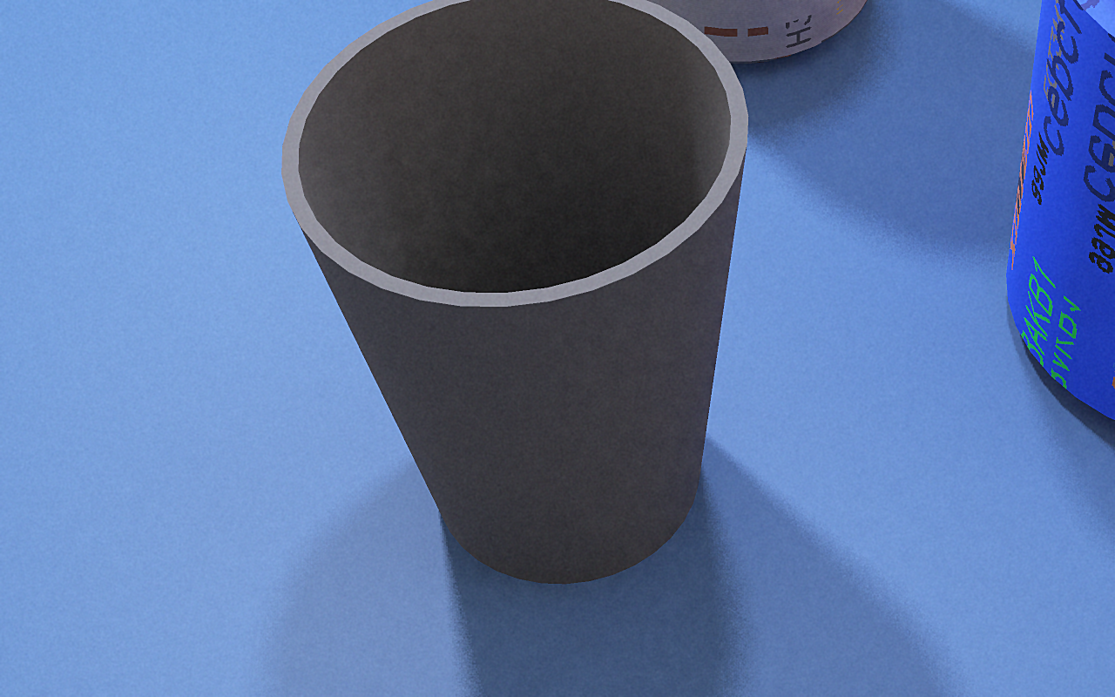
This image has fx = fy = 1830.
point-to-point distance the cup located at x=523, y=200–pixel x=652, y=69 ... 4.7 centimetres
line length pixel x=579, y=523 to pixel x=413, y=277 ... 6.1 centimetres
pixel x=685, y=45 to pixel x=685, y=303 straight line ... 5.1 centimetres
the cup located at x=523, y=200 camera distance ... 37.7 centimetres
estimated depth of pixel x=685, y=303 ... 31.4 centimetres
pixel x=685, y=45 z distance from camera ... 33.2 centimetres
